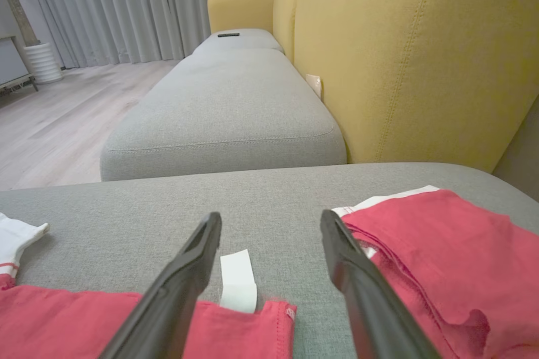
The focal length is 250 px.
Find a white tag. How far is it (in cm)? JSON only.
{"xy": [238, 279], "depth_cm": 20.3}
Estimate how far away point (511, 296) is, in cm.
14.5
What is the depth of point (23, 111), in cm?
182.0
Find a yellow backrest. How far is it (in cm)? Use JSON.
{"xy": [422, 75], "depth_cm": 39.6}
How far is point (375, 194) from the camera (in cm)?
29.7
